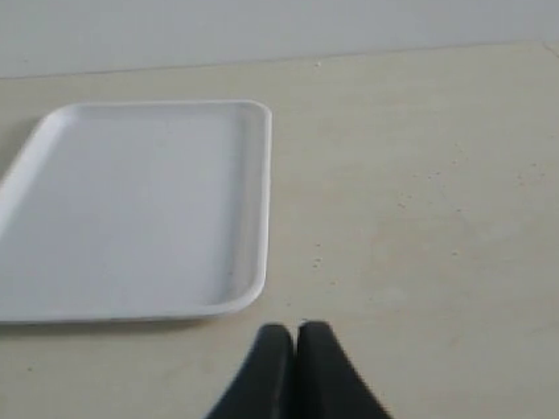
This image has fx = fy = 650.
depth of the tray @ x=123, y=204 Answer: 47 centimeters
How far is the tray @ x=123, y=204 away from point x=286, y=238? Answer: 12 centimeters
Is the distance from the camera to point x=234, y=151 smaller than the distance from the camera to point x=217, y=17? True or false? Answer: true
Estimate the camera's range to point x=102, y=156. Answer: 52 centimeters
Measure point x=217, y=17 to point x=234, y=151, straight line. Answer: 18 centimeters
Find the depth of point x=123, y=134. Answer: 55 centimeters
